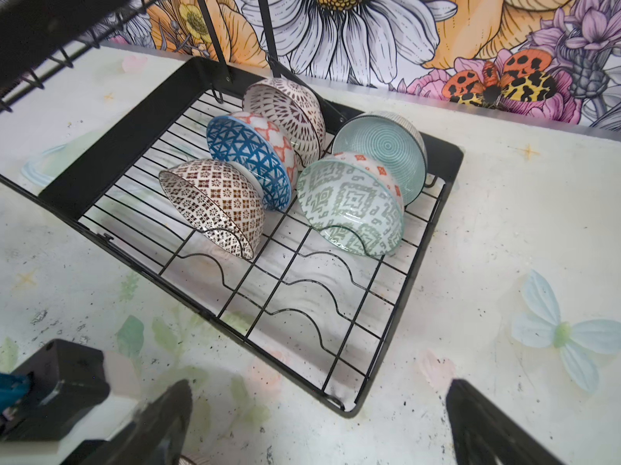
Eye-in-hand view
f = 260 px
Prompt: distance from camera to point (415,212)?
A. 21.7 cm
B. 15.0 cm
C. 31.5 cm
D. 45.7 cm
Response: C

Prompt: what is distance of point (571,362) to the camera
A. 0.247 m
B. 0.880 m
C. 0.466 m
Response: A

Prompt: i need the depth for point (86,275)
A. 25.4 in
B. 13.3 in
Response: B

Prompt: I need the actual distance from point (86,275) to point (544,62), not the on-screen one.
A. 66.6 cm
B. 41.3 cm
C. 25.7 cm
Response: A

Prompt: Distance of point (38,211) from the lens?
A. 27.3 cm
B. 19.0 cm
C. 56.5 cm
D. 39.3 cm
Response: D

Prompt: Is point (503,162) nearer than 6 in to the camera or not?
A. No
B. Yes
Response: A

